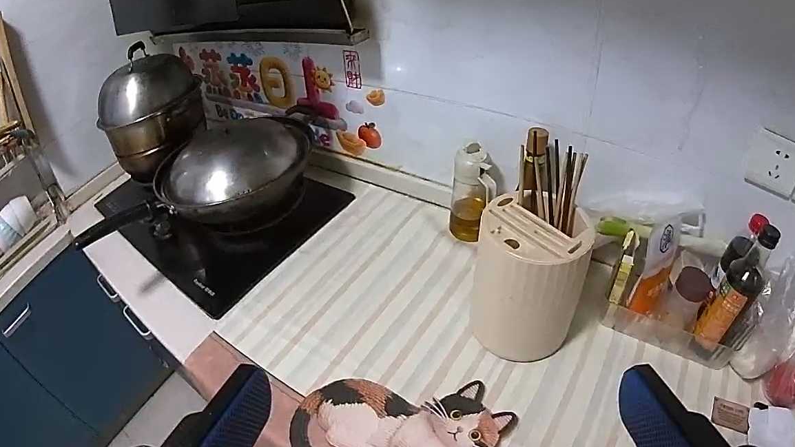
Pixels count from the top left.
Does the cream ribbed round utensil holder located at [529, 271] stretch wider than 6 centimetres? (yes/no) Yes
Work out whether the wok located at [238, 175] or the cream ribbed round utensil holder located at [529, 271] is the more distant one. wok
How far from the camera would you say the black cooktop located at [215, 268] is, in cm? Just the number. 73.9
